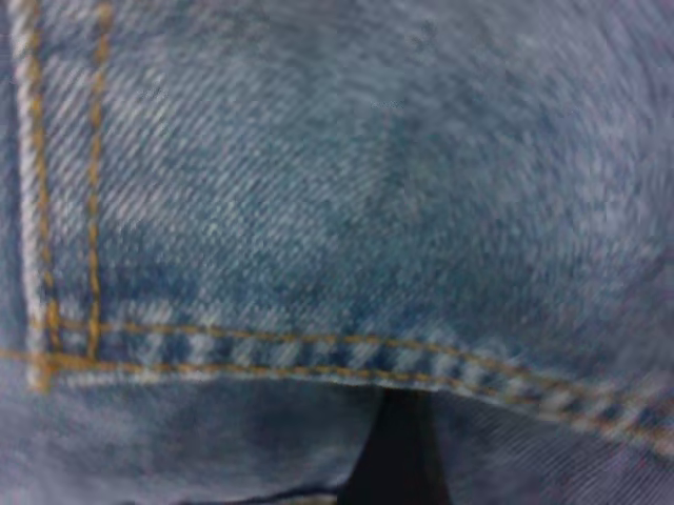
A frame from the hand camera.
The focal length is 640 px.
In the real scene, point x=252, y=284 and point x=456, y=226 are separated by 3.3 centimeters, point to point.
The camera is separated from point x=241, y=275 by 9.9 centimeters.
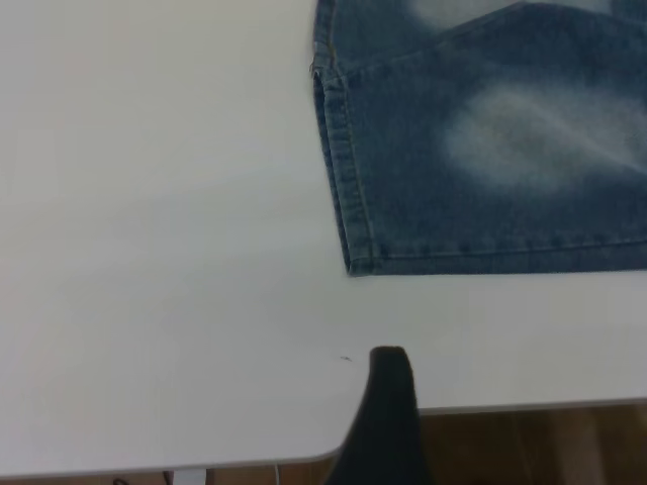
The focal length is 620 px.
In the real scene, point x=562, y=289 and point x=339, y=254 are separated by 15.1 centimeters, point to point.
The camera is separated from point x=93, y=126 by 50.6 centimeters.
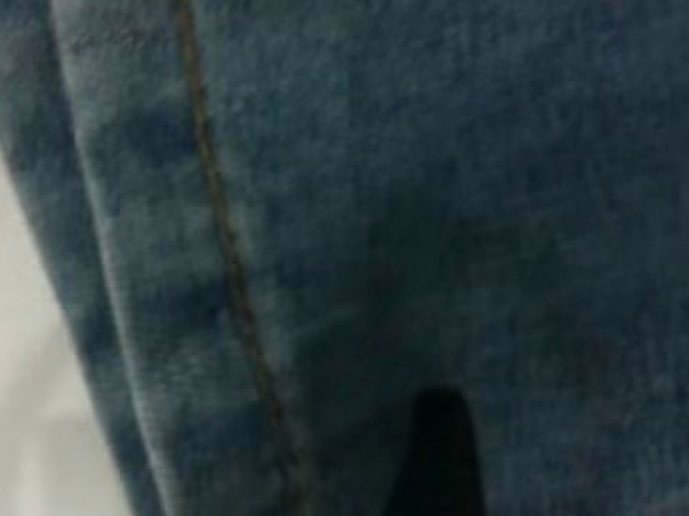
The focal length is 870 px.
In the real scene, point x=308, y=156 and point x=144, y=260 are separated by 2.7 centimeters, point to point.
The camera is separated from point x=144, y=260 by 12.3 centimeters.
